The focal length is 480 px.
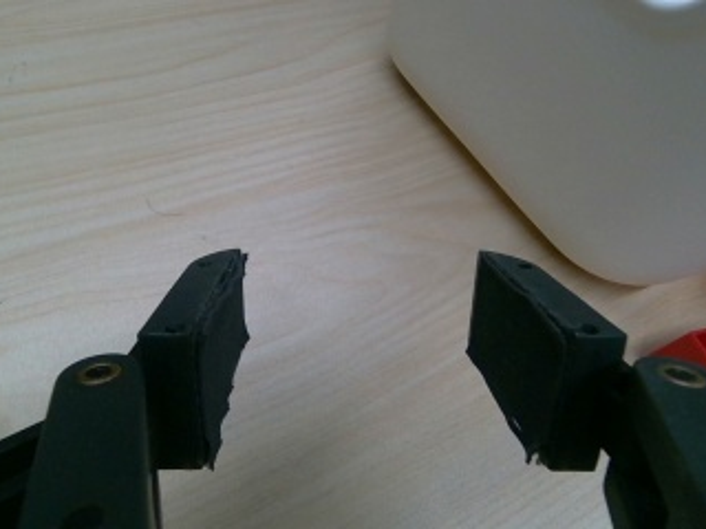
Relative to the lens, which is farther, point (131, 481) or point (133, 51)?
point (133, 51)

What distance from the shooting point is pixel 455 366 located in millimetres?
155

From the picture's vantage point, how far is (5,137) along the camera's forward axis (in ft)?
0.559

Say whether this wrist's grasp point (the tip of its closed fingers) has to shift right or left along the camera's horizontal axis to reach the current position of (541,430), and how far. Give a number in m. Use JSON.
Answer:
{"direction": "right", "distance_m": 0.029}

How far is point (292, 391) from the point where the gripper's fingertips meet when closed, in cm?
4.5

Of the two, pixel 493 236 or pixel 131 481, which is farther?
pixel 493 236

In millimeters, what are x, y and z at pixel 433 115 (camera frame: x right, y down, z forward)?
(36, -67, 219)

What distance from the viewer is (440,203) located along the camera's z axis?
191mm

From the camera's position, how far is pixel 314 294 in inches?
6.27

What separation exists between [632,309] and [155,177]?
18.1cm

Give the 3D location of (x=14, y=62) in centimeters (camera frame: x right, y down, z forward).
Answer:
(-14.3, -8.5, 19.2)

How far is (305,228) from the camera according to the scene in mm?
173

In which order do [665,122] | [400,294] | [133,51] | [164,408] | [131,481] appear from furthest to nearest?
1. [133,51]
2. [400,294]
3. [665,122]
4. [164,408]
5. [131,481]

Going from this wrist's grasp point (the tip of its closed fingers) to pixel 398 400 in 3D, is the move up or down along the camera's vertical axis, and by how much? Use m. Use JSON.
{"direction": "down", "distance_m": 0.033}

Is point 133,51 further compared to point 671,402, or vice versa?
point 133,51

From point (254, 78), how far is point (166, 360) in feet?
0.570

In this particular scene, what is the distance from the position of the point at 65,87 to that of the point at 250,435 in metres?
0.162

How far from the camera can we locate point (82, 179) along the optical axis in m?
0.167

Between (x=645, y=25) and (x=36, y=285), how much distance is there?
18.4 centimetres

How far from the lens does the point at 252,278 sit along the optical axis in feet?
0.518

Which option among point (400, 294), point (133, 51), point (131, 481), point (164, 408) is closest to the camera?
point (131, 481)

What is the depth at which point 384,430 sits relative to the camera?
0.457ft

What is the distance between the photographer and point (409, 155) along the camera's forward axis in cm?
20.3

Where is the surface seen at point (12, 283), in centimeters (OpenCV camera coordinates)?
(-10.6, 0.6, 14.2)

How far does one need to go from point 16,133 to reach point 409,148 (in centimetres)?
15.5

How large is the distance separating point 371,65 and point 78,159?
5.46 inches

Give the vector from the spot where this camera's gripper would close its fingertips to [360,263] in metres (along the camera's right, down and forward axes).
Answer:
(0.001, -0.008, 0.055)
